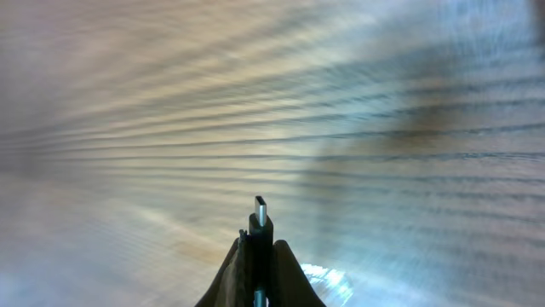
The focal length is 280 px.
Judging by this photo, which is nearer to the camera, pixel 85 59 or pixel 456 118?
pixel 456 118

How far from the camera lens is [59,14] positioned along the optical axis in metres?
0.202

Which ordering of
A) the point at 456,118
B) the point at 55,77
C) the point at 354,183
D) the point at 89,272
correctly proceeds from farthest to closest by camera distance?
1. the point at 89,272
2. the point at 55,77
3. the point at 354,183
4. the point at 456,118

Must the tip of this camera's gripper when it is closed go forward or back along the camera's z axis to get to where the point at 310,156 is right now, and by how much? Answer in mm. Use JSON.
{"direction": "forward", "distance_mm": 45}

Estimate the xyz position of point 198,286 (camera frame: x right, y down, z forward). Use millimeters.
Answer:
(-52, 98, 200)

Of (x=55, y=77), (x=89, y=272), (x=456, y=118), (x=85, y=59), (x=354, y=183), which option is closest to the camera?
(x=456, y=118)

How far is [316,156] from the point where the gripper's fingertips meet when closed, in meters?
0.060

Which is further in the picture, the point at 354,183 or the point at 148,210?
the point at 148,210

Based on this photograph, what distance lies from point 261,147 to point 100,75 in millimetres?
135

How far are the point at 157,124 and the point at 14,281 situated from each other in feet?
1.194

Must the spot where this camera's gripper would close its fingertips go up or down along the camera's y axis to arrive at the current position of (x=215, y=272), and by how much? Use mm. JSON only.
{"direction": "down", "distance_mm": 47}

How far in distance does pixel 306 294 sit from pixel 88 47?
220mm

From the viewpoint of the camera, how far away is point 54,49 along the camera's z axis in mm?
213

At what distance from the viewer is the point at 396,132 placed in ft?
0.394

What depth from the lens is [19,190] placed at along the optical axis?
0.294 meters

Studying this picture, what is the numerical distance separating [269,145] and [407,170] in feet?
0.222

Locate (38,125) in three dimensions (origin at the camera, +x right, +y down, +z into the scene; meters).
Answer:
(-0.209, -0.024, 0.248)

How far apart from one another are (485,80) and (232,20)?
0.377 feet

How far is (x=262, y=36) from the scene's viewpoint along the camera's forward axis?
0.449 ft

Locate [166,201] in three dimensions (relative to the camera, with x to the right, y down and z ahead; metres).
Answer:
(-0.073, 0.035, 0.195)

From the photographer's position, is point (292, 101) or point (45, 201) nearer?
point (292, 101)

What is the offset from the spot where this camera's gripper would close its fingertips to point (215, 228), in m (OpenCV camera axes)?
(-0.036, 0.015, 0.085)

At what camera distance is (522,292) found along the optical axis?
11.3 cm

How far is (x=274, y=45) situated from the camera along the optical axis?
0.444ft

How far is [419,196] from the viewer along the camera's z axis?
12.2 cm

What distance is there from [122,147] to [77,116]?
0.175 ft

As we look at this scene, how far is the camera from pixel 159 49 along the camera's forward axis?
16.7 centimetres
